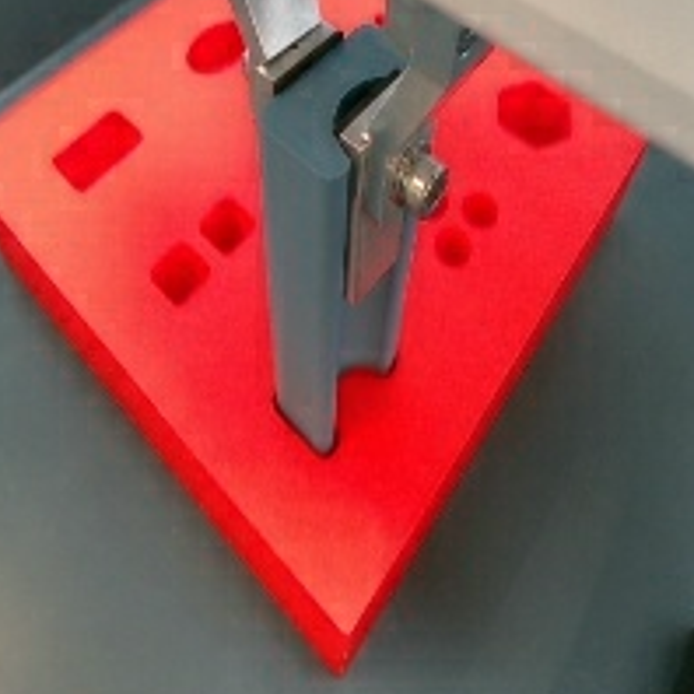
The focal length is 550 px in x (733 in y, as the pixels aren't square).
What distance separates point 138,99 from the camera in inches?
9.69

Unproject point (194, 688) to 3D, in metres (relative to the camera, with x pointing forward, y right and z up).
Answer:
(0.186, -0.053, -0.090)

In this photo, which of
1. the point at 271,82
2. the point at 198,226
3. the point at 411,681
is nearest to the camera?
the point at 271,82

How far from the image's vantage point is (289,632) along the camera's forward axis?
0.646 ft

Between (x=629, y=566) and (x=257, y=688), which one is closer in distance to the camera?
(x=257, y=688)

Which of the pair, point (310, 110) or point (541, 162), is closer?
point (310, 110)

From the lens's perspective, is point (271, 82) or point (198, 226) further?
point (198, 226)

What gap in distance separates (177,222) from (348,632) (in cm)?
13.4

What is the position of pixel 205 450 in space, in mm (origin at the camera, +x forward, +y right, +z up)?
(173, -46, -25)

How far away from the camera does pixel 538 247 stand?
0.220m

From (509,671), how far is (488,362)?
0.083m

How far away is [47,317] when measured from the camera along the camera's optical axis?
0.822 ft

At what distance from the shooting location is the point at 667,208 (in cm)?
30.6

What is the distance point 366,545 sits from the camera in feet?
0.536

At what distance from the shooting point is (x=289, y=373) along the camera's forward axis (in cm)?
16.7

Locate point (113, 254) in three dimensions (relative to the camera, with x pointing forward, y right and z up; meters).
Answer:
(0.205, -0.090, 0.027)

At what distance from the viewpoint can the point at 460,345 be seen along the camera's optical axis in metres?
0.197

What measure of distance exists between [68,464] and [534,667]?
19.0cm

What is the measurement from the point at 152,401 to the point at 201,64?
15.5 centimetres

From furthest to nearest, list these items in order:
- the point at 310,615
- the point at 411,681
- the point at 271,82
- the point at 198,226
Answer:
the point at 198,226 > the point at 411,681 > the point at 310,615 > the point at 271,82

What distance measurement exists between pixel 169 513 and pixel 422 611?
102mm

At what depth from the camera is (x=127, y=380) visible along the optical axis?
0.189 m

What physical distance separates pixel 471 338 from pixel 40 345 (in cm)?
19.2
